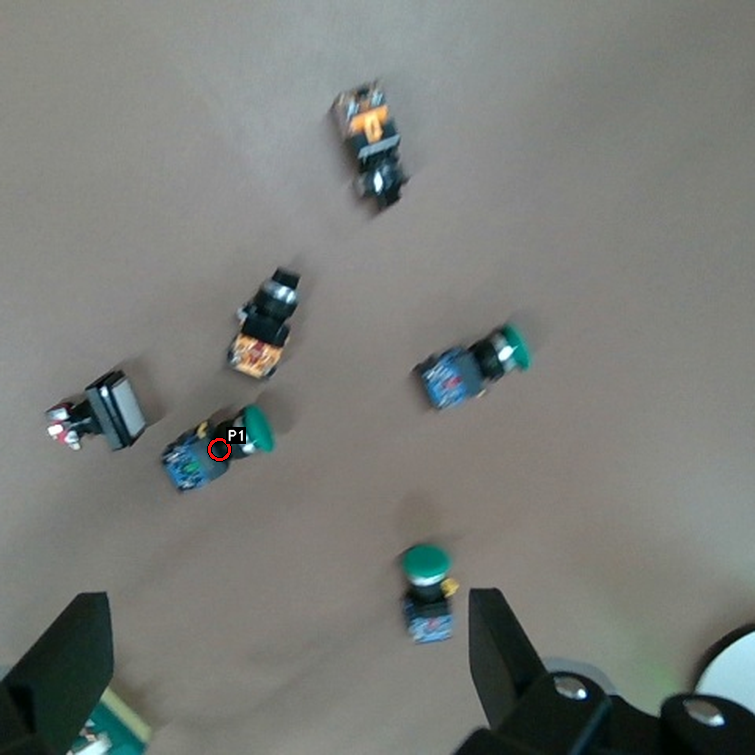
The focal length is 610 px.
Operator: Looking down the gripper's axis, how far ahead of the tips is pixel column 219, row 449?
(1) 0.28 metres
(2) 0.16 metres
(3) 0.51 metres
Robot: 1
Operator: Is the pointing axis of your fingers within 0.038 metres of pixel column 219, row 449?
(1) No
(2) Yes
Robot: 1
